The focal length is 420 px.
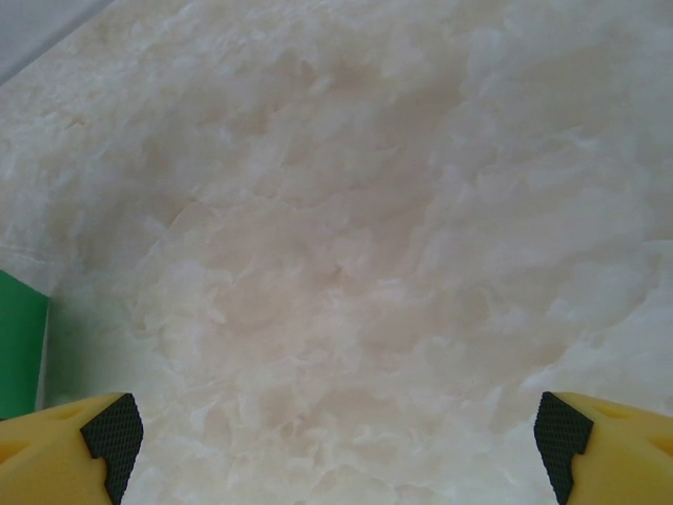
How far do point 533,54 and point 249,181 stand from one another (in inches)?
7.37

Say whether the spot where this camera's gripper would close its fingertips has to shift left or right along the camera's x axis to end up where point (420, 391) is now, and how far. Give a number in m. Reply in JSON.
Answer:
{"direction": "right", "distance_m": 0.042}

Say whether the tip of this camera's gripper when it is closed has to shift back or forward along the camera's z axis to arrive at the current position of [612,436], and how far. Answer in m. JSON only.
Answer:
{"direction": "back", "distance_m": 0.024}

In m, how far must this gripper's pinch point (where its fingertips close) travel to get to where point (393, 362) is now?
0.130

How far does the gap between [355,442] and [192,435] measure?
0.360 feet

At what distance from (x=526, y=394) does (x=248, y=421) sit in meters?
0.154

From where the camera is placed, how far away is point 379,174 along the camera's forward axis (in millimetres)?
246

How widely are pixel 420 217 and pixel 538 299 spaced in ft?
0.241

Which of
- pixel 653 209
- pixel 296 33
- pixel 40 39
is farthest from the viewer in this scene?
pixel 40 39

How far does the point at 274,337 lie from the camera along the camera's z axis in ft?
0.821

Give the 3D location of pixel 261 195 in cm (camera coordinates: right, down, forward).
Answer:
(-5.0, -4.1, 27.7)

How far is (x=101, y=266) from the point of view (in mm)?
326

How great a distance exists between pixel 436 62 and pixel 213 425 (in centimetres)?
25.9

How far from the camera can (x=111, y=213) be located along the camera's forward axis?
1.098 feet

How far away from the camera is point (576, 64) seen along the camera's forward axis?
0.213 metres

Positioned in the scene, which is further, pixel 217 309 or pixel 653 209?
pixel 217 309

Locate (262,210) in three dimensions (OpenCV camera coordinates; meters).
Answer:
(-0.049, -0.030, 0.274)

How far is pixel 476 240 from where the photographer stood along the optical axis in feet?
0.705

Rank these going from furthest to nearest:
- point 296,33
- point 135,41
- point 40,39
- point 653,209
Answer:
point 40,39 > point 135,41 > point 296,33 > point 653,209

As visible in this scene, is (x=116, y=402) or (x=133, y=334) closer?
(x=116, y=402)

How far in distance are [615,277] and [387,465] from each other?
0.142m

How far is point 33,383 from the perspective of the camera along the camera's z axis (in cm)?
31.8

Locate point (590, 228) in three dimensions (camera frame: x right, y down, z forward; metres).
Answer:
(0.121, -0.013, 0.195)

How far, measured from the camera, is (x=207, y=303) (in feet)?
0.905

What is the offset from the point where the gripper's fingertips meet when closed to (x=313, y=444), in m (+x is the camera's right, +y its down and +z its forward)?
(-0.013, 0.067, 0.133)

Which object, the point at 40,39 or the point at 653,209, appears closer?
the point at 653,209

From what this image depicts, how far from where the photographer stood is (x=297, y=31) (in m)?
0.296
